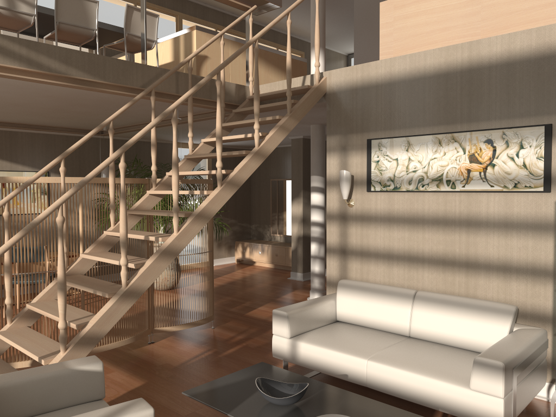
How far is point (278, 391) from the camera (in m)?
2.723
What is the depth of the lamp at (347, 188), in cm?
456.5
